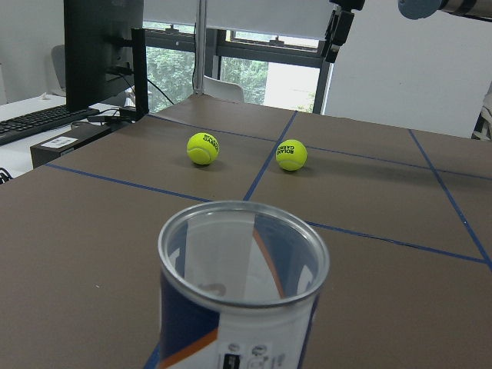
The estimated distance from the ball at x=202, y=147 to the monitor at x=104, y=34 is 516 millimeters.
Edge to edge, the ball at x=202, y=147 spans 66 millimeters.
